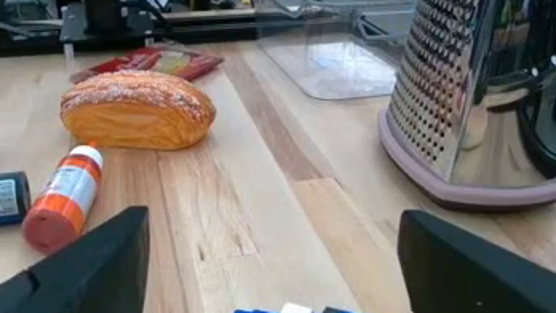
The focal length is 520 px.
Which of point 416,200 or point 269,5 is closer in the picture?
point 416,200

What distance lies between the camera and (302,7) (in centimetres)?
74.4

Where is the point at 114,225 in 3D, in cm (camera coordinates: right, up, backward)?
(-3.0, -1.3, -9.3)

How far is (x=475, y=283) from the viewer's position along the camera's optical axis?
8.3 centimetres

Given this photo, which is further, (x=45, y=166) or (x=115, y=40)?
(x=115, y=40)

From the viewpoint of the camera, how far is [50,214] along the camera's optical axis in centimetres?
31.3

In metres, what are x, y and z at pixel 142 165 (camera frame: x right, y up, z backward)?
(-0.115, -0.007, -0.431)

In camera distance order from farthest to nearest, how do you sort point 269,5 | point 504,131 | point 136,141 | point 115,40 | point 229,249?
point 269,5 → point 115,40 → point 136,141 → point 504,131 → point 229,249

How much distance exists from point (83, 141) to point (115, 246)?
1.309 feet

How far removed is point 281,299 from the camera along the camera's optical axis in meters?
0.308

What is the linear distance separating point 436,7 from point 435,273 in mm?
335

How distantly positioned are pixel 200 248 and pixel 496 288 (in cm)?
28.1

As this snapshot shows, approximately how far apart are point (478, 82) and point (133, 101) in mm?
263

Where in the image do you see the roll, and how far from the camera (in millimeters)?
[138,109], 429 millimeters

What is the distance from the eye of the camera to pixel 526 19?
0.335 metres

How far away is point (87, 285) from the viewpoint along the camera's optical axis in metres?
0.070

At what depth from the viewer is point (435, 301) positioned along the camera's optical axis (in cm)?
9.4

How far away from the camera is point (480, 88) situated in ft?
1.163
